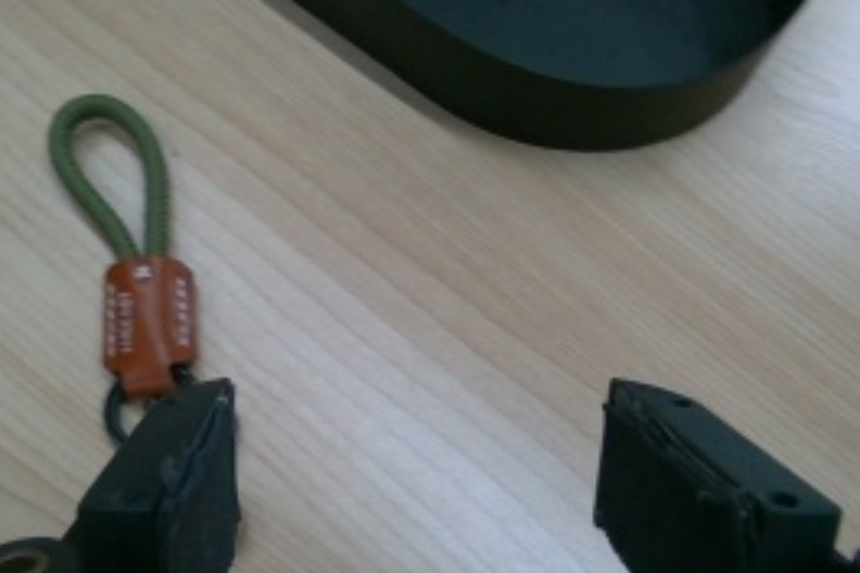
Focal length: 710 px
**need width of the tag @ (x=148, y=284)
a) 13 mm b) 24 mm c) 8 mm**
b) 24 mm

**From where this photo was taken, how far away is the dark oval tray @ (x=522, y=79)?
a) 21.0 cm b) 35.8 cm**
a) 21.0 cm

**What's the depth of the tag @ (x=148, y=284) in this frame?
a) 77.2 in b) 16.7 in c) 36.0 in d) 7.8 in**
d) 7.8 in

